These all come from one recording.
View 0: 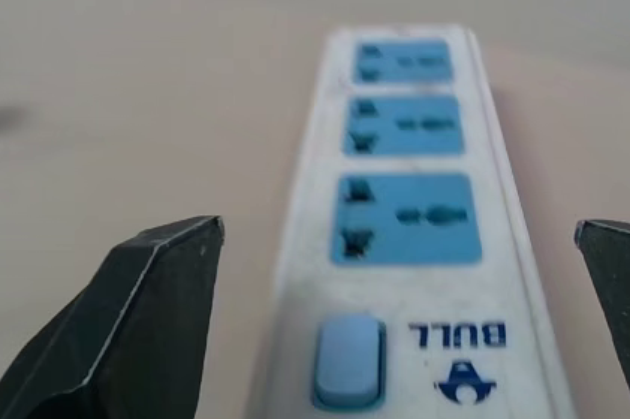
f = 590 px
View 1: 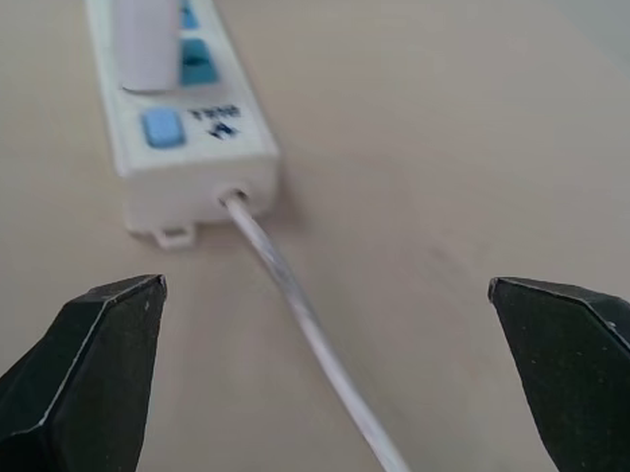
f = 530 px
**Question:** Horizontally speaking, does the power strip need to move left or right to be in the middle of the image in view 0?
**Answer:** Left

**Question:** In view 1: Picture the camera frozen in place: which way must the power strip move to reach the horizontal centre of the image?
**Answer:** Right

